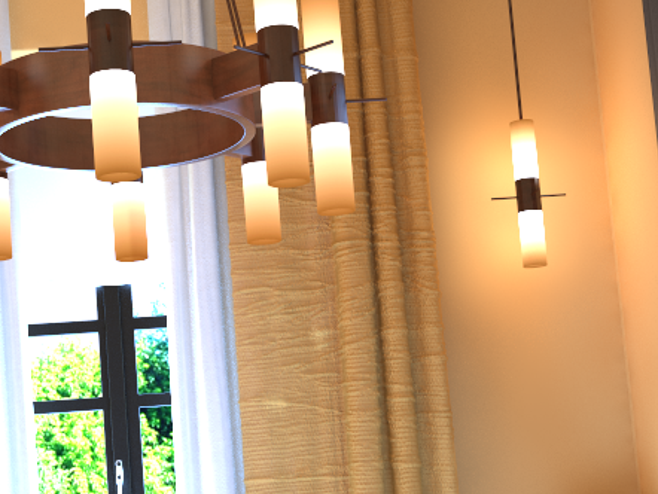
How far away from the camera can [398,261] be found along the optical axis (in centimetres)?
475

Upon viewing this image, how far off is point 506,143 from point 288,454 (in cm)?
146

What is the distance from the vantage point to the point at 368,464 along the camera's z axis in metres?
4.60

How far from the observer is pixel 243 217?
477 centimetres

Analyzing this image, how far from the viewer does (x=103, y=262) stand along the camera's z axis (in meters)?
5.05

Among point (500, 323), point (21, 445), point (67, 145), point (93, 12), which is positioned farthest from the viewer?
point (500, 323)

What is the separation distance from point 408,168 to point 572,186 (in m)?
0.68

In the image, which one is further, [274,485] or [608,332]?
[608,332]

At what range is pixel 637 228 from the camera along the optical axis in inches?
191

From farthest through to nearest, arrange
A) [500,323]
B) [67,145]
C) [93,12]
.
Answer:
[500,323]
[67,145]
[93,12]

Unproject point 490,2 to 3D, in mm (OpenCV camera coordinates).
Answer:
(614, -934, 5190)

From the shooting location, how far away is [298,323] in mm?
4741

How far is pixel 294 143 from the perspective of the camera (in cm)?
265

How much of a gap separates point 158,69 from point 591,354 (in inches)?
108

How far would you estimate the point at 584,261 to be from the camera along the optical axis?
5058 mm

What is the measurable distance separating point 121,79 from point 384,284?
236 cm

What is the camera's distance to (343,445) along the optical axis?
4.69m

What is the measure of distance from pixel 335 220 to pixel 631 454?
1.41 m

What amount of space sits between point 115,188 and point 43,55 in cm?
74

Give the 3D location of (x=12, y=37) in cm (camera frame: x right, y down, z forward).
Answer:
(-119, -78, 494)

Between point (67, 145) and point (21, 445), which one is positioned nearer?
point (67, 145)

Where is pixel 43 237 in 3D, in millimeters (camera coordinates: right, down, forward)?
(-1100, -38, 5045)
